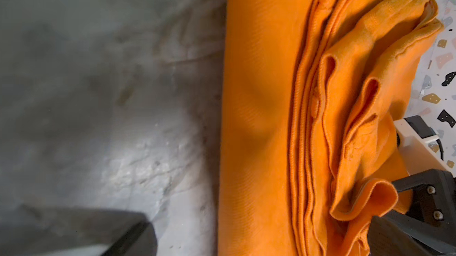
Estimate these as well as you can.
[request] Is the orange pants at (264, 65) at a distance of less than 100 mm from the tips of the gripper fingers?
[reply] Yes
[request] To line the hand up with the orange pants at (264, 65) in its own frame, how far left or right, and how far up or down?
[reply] 1 mm to the right, 57 mm up
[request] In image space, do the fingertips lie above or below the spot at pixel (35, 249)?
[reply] Above
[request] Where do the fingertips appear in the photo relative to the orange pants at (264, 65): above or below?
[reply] Below
